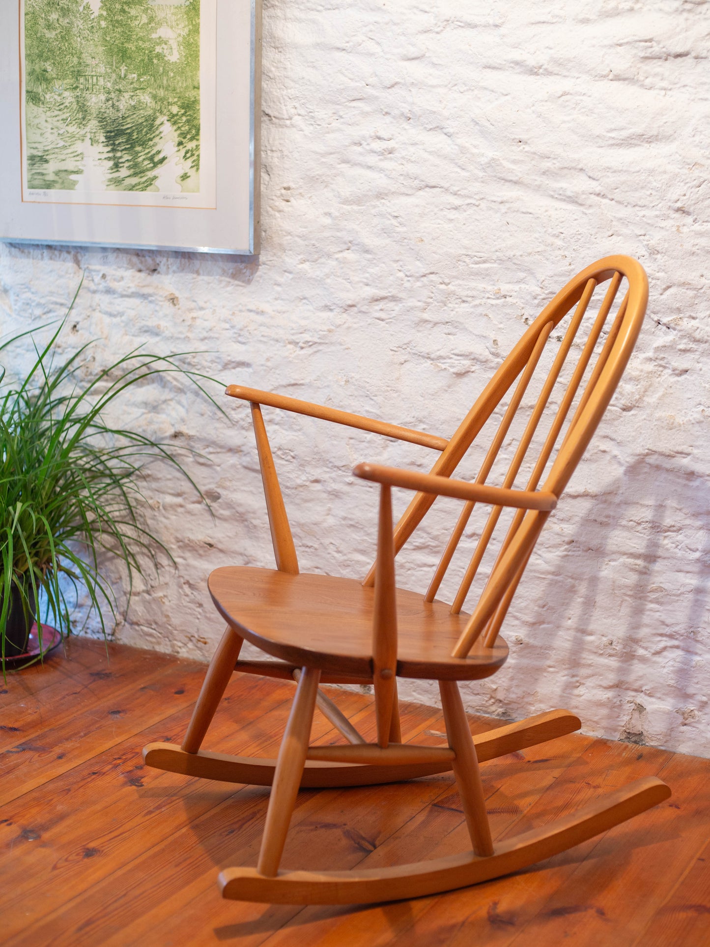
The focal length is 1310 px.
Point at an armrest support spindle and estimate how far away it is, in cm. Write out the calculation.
Pixel: (273, 499)
Edge pixels: (253, 402), (291, 573)
Size in pixels = √((291 - 253)² + (573 - 402)²) = 175 px
Real size ≈ 26.7 cm
Distance = focal length × real size / size in pixels = 1310 × 26.7 / 175 = 199.9 cm
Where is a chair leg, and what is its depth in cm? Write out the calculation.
Pixel: (289, 772)
Edge pixels: (266, 876), (311, 668)
Size in pixels = √((311 - 266)² + (876 - 668)²) = 213 px
Real size ≈ 27.7 cm
Distance = focal length × real size / size in pixels = 1310 × 27.7 / 213 = 170.4 cm
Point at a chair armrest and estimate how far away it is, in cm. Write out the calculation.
Pixel: (335, 416)
Edge pixels: (227, 388), (447, 443)
Size in pixels = √((447 - 227)² + (443 - 388)²) = 227 px
Real size ≈ 34.4 cm
Distance = focal length × real size / size in pixels = 1310 × 34.4 / 227 = 198.5 cm
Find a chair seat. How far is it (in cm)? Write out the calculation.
Pixel: (345, 623)
Edge pixels: (211, 595), (503, 660)
Size in pixels = √((503 - 211)² + (660 - 595)²) = 299 px
Real size ≈ 41.1 cm
Distance = focal length × real size / size in pixels = 1310 × 41.1 / 299 = 180.1 cm
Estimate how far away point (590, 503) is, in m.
2.24
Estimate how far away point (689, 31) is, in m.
2.08
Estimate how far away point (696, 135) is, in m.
2.10
